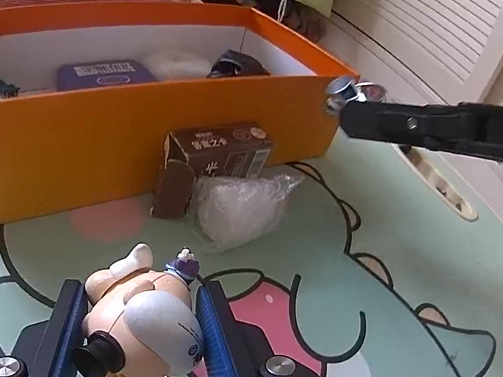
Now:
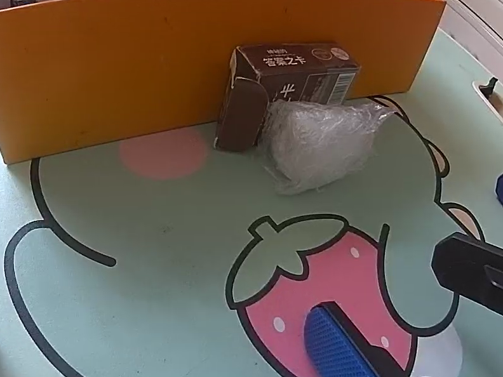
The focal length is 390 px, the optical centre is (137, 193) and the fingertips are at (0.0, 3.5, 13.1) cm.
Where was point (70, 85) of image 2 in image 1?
[33, 168]
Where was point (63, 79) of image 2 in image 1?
[28, 163]
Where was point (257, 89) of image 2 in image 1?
[185, 169]
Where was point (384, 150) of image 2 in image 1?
[296, 212]
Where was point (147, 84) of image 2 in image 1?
[95, 165]
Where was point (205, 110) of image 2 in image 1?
[143, 183]
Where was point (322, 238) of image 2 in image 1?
[241, 288]
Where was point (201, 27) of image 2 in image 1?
[141, 121]
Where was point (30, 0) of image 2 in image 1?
out of view
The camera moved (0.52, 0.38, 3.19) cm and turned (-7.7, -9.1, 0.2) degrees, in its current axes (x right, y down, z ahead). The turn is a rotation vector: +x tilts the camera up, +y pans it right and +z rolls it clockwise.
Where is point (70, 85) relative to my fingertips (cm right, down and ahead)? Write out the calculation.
In image 1: (33, 168)
Lens distortion: too large to triangulate
Depth by eye ≈ 13.3 cm
Right of the camera ≈ -2.4 cm
Down from the camera ≈ -3.8 cm
Offset = (right, down, depth) - fingertips = (-2.4, -3.8, 13.3) - (0.0, 3.5, 13.1) = (-2.4, -7.3, 0.2) cm
Between the fingers? no
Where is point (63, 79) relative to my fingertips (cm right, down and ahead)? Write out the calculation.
In image 1: (28, 163)
Lens distortion: small
Without the rotation = (28, 163) rotated by (7.7, 9.1, -0.2) degrees = (91, 111)
Disparity in y = 111 - 79 = 32 px
Pixels from centre = 111 - 193 = -82 px
Depth = (focal length × move down - pixels from centre × move ahead) / disparity = (390 × 0.38 - (-82) × 3.19) / 32 = (148.2 - (-261.58)) / 32 = 409.78 / 32 = 12.8 cm
Right of the camera ≈ -2.5 cm
Down from the camera ≈ -3.9 cm
Offset = (right, down, depth) - fingertips = (-2.5, -3.9, 12.8) - (0.0, 3.5, 13.1) = (-2.5, -7.4, -0.3) cm
Between the fingers? no
